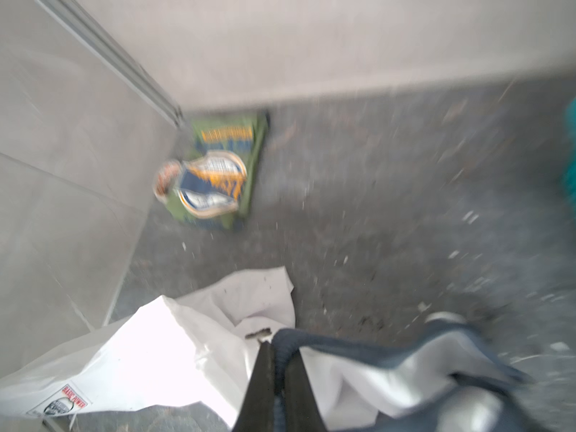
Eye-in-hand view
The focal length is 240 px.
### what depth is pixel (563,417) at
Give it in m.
0.248

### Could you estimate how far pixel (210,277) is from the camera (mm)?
457

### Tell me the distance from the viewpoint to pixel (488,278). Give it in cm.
30.4

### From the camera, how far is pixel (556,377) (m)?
0.258

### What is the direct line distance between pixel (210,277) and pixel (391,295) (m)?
0.313

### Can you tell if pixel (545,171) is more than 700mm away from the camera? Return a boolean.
false

